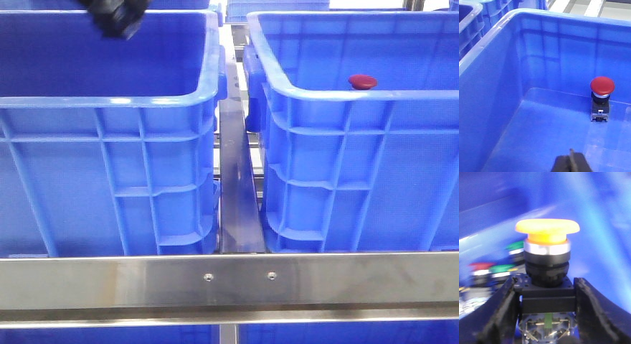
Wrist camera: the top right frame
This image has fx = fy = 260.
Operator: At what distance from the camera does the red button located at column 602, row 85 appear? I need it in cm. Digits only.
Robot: 42
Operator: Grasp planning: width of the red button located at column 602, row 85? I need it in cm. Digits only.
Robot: 4
